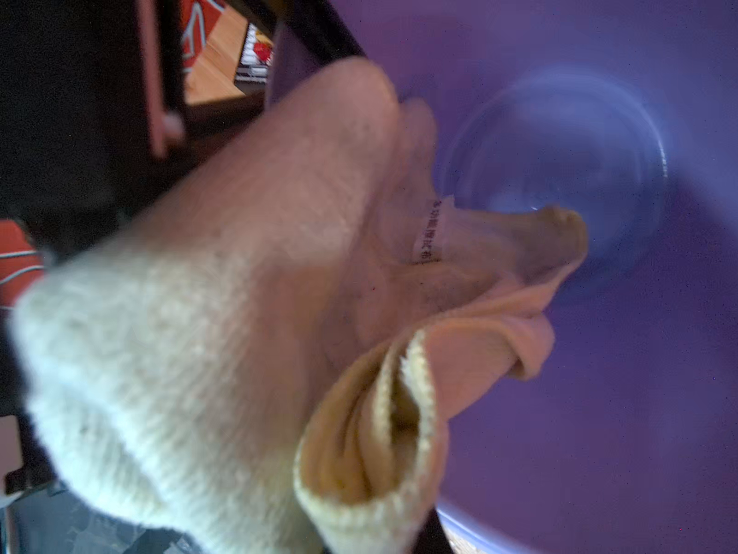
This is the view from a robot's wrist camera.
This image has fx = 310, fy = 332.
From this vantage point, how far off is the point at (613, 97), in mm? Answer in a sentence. The point at (613, 97) is at a depth of 137 millimetres.
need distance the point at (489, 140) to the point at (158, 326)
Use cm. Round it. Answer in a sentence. The direct distance between the point at (489, 140) and the point at (158, 326) works out to 17 centimetres.
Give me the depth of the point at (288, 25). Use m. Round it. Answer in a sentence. The camera is separated from the point at (288, 25) by 0.08 metres.
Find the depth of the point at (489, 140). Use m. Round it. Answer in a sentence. The z-distance from the camera to the point at (489, 140) is 0.17 metres.
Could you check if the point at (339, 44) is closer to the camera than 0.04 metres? No.
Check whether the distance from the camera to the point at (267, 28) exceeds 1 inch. Yes.
